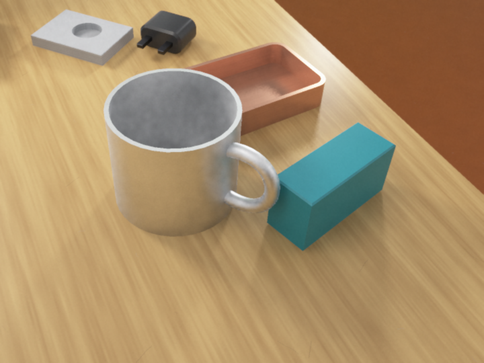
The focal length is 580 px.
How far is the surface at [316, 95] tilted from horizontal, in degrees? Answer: 89
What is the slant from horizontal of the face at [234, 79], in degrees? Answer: 0
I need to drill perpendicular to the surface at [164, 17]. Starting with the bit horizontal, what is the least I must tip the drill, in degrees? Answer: 90
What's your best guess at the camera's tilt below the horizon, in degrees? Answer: 44
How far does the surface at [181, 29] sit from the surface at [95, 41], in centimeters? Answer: 8.2
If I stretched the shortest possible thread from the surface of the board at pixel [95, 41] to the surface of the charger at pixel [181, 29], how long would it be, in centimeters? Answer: 1.3
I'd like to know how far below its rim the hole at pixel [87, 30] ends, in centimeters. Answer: 0.7
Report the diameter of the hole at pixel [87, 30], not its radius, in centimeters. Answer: 2.8
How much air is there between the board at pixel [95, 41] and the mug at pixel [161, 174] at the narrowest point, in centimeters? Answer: 13.3
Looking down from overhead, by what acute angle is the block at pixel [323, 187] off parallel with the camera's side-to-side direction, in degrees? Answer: 44
